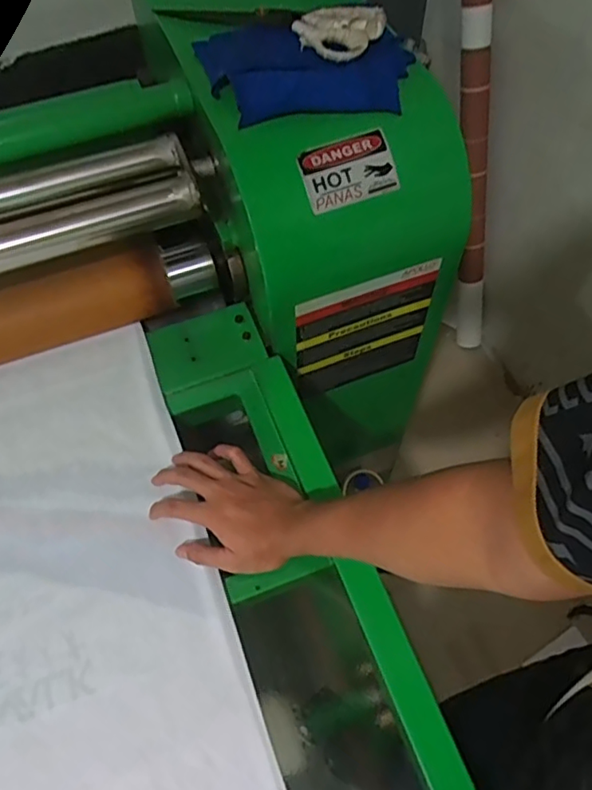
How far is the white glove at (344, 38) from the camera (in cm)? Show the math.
Opposite edges: (292, 31), (387, 22)
Physical size ≈ 11.1 cm
Size in the image = sqrt((387 - 292)^2 + (31 - 22)^2) = 95 px
Focal length ≈ 590 px
Distance from the camera = focal length * physical size / size in the image = 590 * 11.1 / 95 = 68.9 cm
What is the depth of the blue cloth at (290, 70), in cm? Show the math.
Opposite edges: (208, 79), (414, 61)
Physical size ≈ 23.9 cm
Size in the image = sqrt((414 - 208)^2 + (79 - 61)^2) = 207 px
Distance from the camera = focal length * physical size / size in the image = 590 * 23.9 / 207 = 68.1 cm
